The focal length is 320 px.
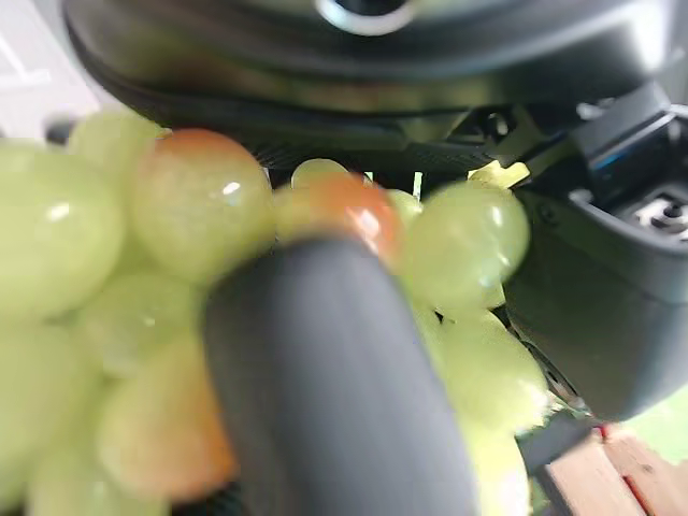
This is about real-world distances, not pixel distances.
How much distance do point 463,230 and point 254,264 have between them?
0.040m

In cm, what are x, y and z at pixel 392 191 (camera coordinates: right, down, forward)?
(0.8, -1.9, 8.1)

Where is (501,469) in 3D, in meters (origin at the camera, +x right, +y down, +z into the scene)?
(0.031, 0.044, 0.071)

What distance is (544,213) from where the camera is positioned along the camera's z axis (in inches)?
2.25

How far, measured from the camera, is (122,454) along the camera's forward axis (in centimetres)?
5.4

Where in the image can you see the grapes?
(195,203)

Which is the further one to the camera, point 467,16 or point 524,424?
point 524,424

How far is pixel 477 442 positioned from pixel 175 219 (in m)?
0.074

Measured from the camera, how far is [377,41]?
43mm

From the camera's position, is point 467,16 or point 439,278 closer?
point 467,16

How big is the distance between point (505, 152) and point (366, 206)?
0.091 feet

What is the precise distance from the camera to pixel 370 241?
0.203 feet

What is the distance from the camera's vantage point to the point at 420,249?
0.068 metres

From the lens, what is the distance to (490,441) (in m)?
0.071

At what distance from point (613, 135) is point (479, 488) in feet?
0.221

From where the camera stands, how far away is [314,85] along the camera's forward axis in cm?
4.8

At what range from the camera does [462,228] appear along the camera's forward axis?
2.56 inches
